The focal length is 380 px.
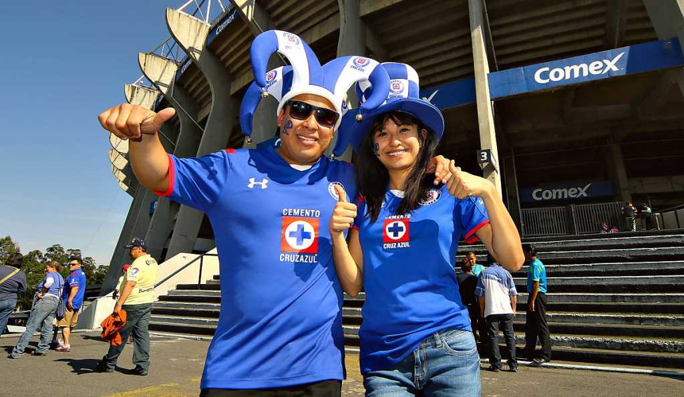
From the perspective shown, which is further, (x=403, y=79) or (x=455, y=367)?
(x=403, y=79)

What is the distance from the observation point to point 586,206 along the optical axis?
1638cm

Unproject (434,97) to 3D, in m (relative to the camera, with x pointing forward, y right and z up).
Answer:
(14.40, 3.50, 3.83)

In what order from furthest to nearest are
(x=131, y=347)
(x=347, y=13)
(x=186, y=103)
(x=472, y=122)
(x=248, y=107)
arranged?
1. (x=186, y=103)
2. (x=472, y=122)
3. (x=347, y=13)
4. (x=131, y=347)
5. (x=248, y=107)

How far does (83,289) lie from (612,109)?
2343 cm

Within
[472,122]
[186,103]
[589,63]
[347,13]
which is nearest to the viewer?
[589,63]

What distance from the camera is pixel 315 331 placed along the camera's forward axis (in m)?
1.53

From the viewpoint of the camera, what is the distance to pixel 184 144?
1003 inches

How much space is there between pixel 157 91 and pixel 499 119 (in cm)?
2670

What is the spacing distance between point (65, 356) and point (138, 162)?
708cm

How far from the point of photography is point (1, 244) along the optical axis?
43.2 m

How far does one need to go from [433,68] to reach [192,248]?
1558 centimetres

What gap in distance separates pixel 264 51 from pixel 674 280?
344 inches

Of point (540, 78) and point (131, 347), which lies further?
point (540, 78)

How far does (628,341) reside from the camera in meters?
5.77

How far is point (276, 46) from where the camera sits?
2.04 meters

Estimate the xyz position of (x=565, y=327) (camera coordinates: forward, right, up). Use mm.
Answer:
(6492, 3809, -2203)

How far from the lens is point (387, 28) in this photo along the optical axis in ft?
53.5

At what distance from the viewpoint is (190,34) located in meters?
20.7

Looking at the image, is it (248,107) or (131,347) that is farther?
(131,347)

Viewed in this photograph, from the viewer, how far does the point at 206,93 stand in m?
25.2

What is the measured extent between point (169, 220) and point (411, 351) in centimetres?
2748

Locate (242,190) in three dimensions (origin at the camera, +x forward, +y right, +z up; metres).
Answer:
(1.66, -0.44, 0.03)
